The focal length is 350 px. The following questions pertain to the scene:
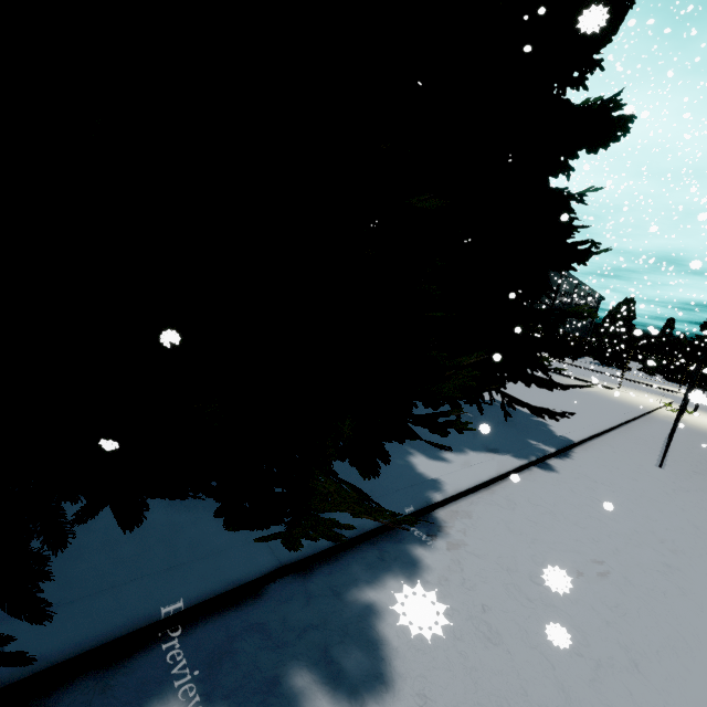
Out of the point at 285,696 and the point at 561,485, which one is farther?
the point at 561,485

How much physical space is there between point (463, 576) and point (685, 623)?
244cm

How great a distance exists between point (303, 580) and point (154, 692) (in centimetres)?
121

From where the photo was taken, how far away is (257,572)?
277cm

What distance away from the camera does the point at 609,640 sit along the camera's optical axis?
10.3ft

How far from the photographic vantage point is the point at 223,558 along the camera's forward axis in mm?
2816

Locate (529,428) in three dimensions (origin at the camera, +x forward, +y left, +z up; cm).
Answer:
(912, -455, -192)

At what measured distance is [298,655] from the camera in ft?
7.80

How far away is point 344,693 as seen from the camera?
221 cm

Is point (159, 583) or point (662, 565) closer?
point (159, 583)

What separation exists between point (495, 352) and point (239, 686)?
277 inches

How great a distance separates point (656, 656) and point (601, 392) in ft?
70.4

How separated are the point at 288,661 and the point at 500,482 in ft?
14.8

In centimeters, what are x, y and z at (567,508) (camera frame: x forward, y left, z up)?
(543, -329, -239)

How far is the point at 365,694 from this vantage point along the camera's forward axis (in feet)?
7.36

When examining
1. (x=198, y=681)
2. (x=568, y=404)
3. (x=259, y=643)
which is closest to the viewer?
(x=198, y=681)

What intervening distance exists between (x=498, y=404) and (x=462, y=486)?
6837mm

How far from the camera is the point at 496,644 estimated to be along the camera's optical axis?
2.81 m

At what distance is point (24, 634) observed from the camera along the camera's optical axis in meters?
1.98

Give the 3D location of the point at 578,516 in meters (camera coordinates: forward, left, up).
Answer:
(5.27, -3.35, -2.43)

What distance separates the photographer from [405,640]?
267 centimetres

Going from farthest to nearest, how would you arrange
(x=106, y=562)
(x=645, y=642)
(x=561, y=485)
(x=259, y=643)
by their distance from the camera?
(x=561, y=485), (x=645, y=642), (x=106, y=562), (x=259, y=643)

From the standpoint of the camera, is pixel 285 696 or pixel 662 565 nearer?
pixel 285 696
